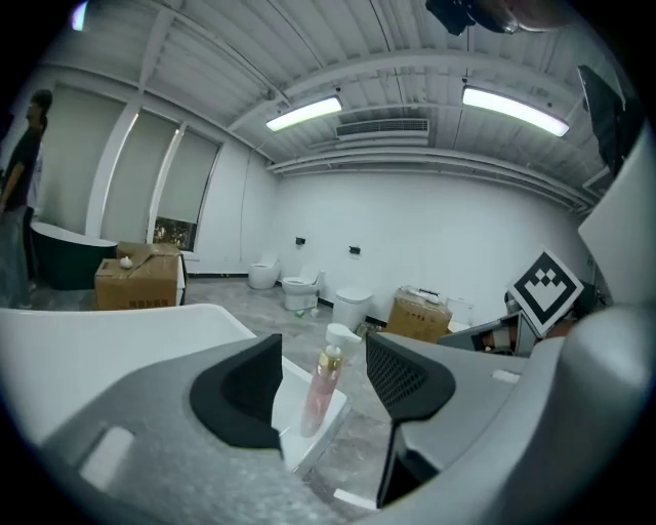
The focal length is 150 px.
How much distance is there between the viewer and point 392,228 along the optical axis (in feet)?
7.675

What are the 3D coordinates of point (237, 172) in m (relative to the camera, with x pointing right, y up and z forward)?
(-1.855, 1.790, 2.697)

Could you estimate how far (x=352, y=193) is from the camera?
2696 millimetres

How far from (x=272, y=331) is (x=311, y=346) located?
458 millimetres

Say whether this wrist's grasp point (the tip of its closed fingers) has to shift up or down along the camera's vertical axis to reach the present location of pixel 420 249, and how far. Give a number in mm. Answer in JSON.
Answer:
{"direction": "up", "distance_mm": 200}

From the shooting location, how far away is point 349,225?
2691mm

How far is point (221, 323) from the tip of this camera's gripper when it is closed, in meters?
0.718

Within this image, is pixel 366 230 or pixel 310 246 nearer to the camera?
pixel 366 230

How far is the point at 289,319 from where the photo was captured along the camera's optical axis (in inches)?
77.19

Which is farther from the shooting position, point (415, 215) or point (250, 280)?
point (250, 280)

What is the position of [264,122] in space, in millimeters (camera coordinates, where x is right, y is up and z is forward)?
(-1113, 2448, 2124)

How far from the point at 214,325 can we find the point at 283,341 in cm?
102.1

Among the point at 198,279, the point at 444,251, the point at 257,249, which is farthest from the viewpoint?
the point at 257,249

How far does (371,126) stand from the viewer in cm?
170.3

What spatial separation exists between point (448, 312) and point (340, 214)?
7.342 feet

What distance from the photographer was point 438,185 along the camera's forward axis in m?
2.001

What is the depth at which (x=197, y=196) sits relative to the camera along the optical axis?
2.241m

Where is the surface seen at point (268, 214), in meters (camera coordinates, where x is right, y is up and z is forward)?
(-1.435, 1.082, 3.548)

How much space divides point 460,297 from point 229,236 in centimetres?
421.0

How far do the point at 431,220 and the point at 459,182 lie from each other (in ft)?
2.722

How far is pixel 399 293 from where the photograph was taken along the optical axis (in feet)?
5.889

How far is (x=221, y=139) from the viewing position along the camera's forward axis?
86.86 inches

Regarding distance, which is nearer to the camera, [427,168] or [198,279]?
[427,168]

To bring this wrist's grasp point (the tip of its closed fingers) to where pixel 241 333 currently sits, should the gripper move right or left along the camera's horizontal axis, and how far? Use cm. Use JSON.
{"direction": "left", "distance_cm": 35.5}

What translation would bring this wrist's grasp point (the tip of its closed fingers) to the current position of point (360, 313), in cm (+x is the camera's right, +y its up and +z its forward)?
(41.7, -64.3, 181.3)

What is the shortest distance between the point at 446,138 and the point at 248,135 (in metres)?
3.503

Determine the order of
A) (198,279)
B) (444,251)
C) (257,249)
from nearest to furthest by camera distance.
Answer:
(444,251) → (198,279) → (257,249)
